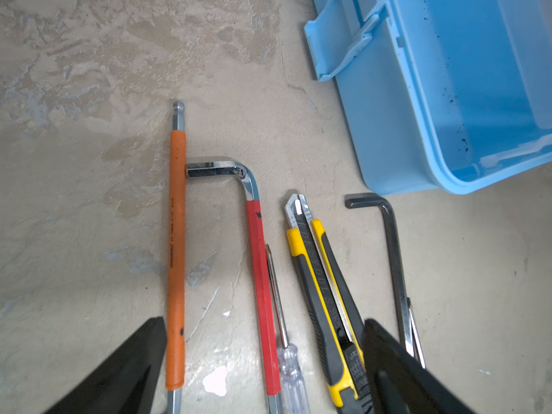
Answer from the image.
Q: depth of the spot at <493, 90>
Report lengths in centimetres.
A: 22.8
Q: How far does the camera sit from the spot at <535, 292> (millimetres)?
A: 271
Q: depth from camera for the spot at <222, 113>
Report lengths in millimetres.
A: 178
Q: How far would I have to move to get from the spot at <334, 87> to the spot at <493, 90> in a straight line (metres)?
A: 0.151
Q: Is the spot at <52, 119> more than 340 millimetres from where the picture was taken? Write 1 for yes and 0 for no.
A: 0
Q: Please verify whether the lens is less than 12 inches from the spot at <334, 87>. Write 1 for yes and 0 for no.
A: 1
